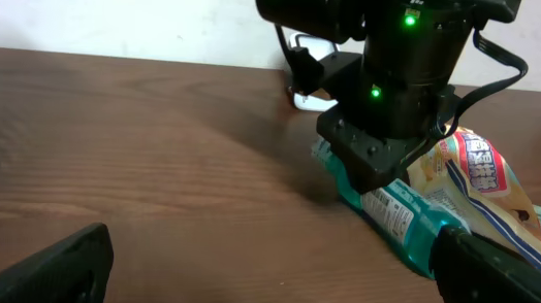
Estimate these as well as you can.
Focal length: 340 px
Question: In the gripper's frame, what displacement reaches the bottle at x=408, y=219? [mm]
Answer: right: 124 millimeters; down: 135 millimeters; forward: 162 millimeters

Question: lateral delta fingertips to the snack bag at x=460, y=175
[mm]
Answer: right: 200 millimeters

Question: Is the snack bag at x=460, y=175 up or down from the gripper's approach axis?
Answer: down

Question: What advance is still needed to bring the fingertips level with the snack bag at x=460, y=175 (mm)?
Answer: 220 millimeters

